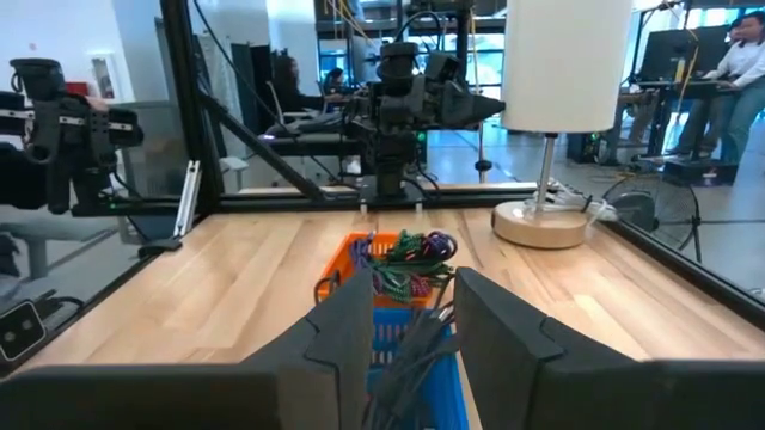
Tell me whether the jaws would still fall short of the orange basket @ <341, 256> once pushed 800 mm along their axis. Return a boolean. false
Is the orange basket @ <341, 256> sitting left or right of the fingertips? left
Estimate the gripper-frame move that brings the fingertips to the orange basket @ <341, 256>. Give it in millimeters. left 56, down 145, forward 309
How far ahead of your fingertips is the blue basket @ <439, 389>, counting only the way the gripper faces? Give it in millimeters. 109
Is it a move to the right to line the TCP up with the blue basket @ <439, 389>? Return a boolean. true
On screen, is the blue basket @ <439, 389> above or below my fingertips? below
